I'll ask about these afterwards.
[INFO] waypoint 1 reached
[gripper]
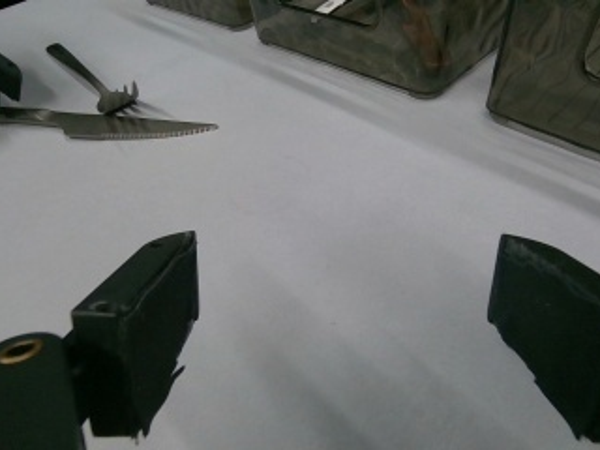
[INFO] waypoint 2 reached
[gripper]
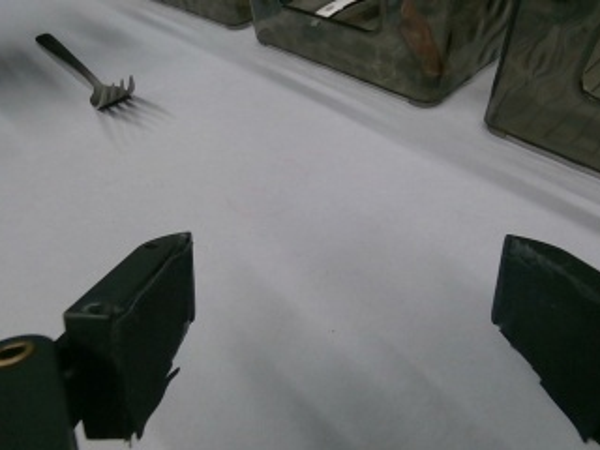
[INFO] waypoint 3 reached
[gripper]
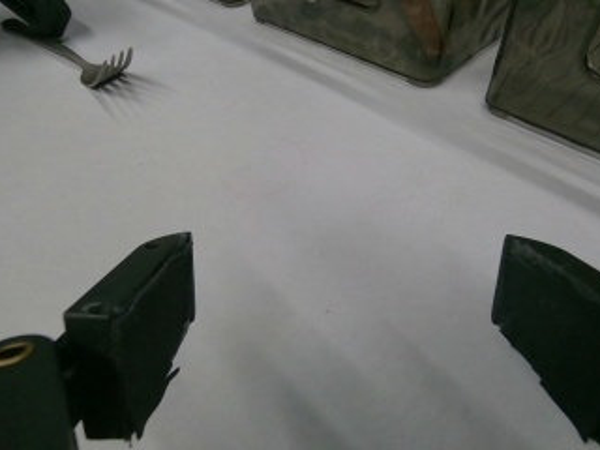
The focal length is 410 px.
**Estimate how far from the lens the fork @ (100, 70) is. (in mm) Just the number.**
252

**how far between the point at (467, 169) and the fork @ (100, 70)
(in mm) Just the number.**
223

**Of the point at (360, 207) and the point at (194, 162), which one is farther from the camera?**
point at (194, 162)

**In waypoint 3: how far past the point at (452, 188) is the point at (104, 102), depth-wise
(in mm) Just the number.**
70

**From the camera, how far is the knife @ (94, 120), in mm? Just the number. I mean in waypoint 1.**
253

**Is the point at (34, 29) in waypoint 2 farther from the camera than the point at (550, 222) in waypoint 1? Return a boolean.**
True

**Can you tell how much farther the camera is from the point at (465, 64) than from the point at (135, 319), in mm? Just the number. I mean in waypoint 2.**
148

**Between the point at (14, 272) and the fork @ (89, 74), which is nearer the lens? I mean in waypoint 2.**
point at (14, 272)

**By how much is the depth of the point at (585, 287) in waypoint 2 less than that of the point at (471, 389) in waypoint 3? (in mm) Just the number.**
44

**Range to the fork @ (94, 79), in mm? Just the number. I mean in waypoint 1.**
293

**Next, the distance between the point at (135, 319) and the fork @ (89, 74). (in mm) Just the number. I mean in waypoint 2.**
276

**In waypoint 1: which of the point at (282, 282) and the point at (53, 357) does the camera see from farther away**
point at (282, 282)

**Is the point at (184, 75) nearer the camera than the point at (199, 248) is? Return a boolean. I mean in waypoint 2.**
False

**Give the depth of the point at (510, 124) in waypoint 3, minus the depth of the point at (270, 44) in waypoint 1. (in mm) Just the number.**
-98

